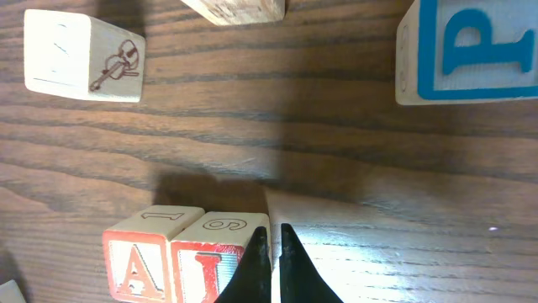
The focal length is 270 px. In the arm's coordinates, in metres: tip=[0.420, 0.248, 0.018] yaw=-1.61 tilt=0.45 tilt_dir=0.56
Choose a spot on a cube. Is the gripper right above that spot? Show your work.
Cube: pixel (138, 261)
Spot straight below the gripper: (280, 227)
Offset right in the picture ≈ -0.048 m
Offset up in the picture ≈ -0.008 m
Picture right, in the arm's axes = (cos(yaw), sin(yaw)) = (cos(-1.61), sin(-1.61)) = (-0.039, -0.999)
Picture up, in the arm's axes = (-sin(yaw), cos(yaw)) = (0.999, -0.039)
Move = offset right × picture right + offset up × picture up = -0.048 × (-0.039, -0.999) + (-0.008) × (0.999, -0.039) = (-0.006, 0.048) m
New position = tip + move = (0.420, 0.248) + (-0.006, 0.048) = (0.414, 0.296) m
Distance to move = √((-0.006)² + 0.048²) = 0.048 m
Lined up (within 0.02 m)? 0.048 ≥ 0.02, so no
